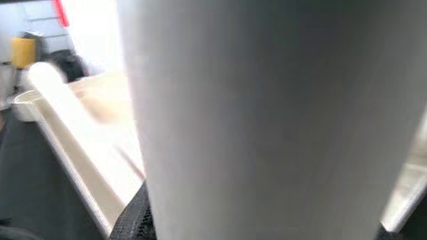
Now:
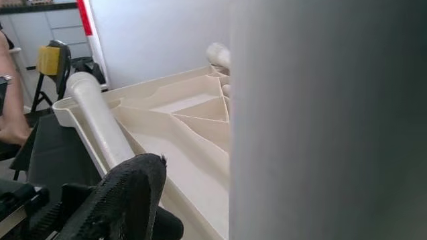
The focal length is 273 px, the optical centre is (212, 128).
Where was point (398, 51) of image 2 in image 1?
out of view
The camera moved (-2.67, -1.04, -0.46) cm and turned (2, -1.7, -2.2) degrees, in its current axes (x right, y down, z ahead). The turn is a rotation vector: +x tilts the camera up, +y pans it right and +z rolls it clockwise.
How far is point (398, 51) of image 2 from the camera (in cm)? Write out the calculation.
Match in image 1: out of view, so can't triangulate
Depth by eye ≈ 4.6 cm
